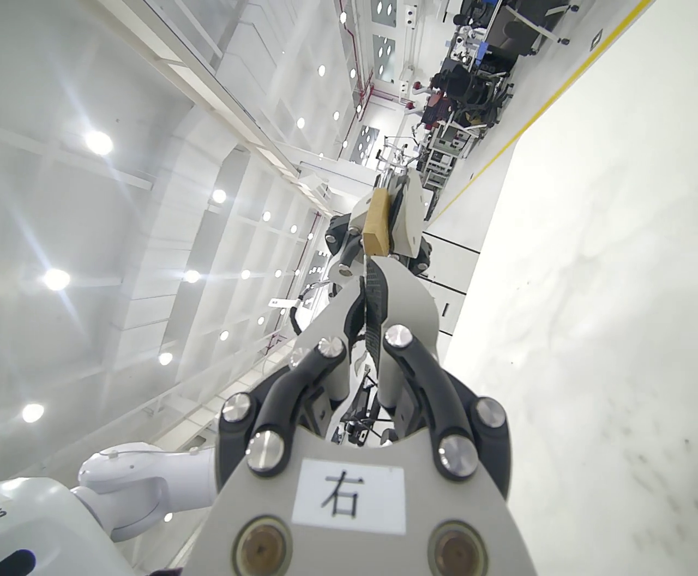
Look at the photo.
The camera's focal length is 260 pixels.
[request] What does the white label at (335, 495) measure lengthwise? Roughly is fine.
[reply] 0.02 metres
